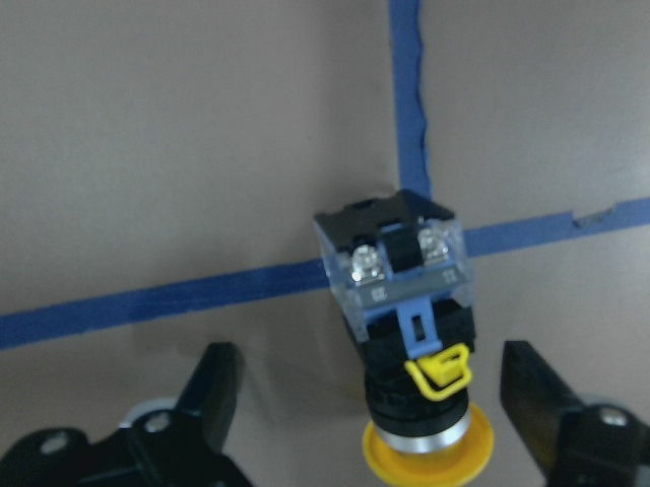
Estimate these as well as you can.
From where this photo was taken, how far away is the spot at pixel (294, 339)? about 149 millimeters
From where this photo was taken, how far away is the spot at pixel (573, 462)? about 82 millimeters
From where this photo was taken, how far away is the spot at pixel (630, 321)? about 176 millimeters
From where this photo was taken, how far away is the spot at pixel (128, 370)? about 141 millimeters
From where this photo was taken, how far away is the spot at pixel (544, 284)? about 163 millimeters
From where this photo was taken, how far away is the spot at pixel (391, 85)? about 133 millimeters
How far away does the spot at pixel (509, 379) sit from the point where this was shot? about 142 millimeters
